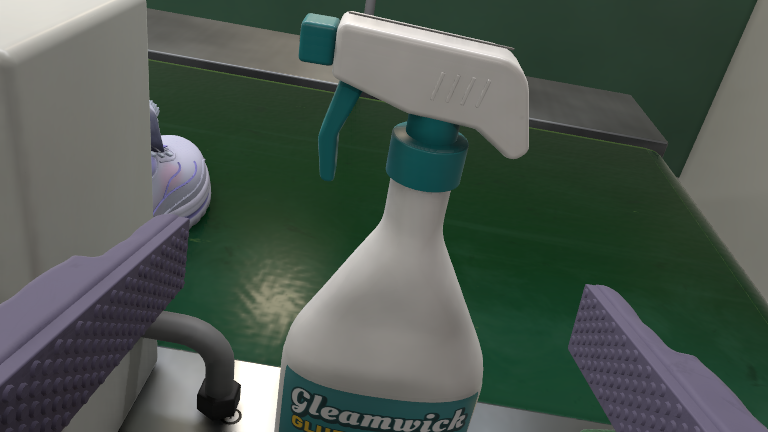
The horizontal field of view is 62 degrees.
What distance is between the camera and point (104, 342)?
14.4 cm

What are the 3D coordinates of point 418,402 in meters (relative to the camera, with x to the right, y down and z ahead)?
(0.017, 0.091, 0.308)

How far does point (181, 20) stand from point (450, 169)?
1020 mm

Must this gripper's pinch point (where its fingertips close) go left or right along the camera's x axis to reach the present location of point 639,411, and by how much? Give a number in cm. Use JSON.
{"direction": "right", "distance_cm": 6.3}

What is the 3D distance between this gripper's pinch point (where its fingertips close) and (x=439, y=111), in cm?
8.0

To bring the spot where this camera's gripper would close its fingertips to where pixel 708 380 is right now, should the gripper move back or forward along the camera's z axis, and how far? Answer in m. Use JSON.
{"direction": "back", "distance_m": 0.058}

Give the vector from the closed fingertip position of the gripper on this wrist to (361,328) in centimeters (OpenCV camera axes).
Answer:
(-1.0, 3.0, 9.0)

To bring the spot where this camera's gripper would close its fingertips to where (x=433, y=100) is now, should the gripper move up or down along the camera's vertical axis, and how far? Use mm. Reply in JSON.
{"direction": "up", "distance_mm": 68}

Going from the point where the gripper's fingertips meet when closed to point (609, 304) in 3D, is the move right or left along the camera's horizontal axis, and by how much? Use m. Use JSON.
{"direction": "right", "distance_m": 0.068}

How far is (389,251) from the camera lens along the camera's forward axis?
282 millimetres

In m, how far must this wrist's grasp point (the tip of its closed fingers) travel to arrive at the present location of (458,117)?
0.081

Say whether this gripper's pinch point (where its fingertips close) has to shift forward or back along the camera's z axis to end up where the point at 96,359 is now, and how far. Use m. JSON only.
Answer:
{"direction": "back", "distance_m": 0.066}

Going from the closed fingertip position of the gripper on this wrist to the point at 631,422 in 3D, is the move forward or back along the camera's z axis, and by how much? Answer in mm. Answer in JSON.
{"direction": "back", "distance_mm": 48}

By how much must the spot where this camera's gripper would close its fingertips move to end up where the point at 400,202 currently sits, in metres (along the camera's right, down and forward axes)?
(0.007, -0.028, 0.066)

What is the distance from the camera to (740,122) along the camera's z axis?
2.189 metres

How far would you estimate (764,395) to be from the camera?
513 millimetres

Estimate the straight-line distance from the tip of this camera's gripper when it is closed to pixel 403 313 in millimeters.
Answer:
88

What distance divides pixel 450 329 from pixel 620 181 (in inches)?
24.26

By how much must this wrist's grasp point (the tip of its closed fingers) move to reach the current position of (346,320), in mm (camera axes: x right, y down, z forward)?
(-18, 27, 90)

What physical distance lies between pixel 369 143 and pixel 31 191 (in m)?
0.595
